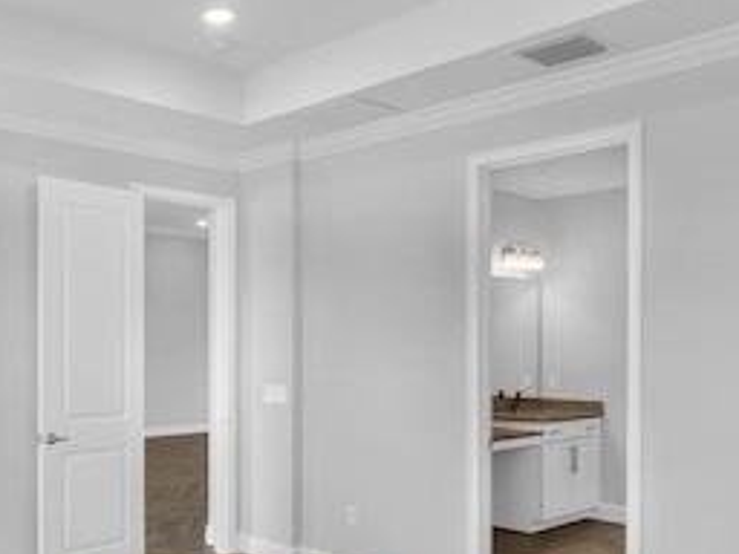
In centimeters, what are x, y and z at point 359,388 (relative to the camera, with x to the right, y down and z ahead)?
(-9, 67, 517)

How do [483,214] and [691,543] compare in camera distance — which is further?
[483,214]

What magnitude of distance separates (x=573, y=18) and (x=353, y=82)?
3.79 ft

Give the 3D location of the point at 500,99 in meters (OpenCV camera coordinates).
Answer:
(0.62, -0.88, 4.63)

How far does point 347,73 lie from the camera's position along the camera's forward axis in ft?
14.7

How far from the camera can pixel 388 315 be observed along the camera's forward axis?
16.7 ft

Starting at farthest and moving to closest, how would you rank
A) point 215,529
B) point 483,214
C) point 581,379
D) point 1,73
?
point 581,379 → point 215,529 → point 483,214 → point 1,73

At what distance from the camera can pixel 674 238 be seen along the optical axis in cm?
408

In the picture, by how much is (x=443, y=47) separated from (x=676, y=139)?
108 cm

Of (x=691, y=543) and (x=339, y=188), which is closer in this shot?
(x=691, y=543)

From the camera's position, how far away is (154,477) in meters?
8.27

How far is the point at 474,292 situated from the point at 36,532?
2721 mm

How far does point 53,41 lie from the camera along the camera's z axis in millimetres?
3997

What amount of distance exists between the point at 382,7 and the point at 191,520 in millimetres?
4212

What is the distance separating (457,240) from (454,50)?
3.64 ft

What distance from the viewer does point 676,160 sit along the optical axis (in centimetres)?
410

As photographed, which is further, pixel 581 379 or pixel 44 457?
pixel 581 379

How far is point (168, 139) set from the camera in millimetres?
5155

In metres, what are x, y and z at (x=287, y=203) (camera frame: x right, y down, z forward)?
(-0.55, -0.46, 5.51)

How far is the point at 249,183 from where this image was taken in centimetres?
574

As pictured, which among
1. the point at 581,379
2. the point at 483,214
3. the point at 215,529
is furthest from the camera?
the point at 581,379

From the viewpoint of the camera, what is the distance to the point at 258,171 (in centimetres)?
568

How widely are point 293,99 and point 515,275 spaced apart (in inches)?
138
